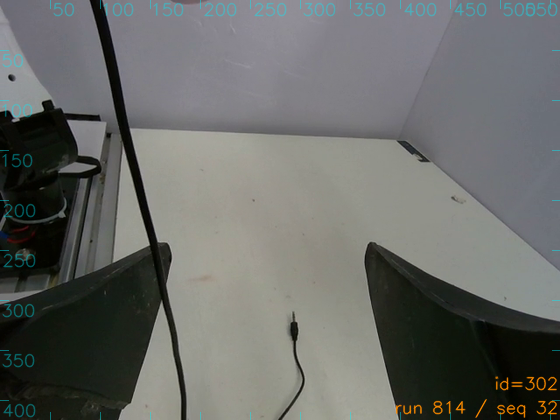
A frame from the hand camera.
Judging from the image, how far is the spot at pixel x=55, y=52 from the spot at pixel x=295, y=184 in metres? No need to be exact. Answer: 0.48 metres
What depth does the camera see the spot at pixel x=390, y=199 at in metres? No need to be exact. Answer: 0.66 metres
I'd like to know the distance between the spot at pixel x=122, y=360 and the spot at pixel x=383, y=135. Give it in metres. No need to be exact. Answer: 0.93 metres
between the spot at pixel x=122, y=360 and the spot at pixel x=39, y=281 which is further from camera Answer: The spot at pixel x=39, y=281
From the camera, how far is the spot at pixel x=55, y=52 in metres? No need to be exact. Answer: 0.59 metres
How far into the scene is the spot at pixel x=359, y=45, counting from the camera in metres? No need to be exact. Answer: 0.75 metres
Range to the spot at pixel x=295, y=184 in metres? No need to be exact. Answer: 0.64 metres
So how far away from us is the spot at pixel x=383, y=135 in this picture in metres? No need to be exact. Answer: 0.93 metres
